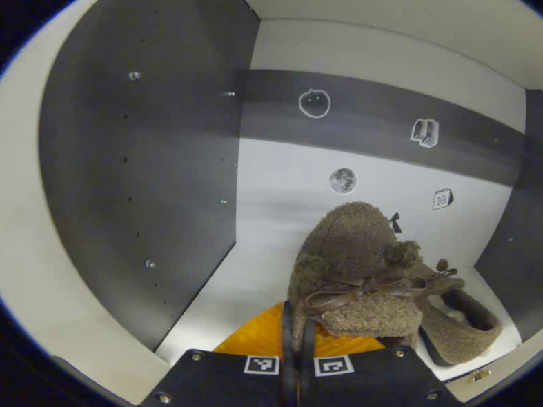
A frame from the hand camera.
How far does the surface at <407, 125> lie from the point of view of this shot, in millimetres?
~239 mm

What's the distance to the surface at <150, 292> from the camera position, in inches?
~6.3 in

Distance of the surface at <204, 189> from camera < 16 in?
yes

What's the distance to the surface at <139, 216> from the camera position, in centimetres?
~14.3 cm

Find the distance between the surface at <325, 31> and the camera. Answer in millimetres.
~203 mm

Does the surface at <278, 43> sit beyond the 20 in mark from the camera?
no

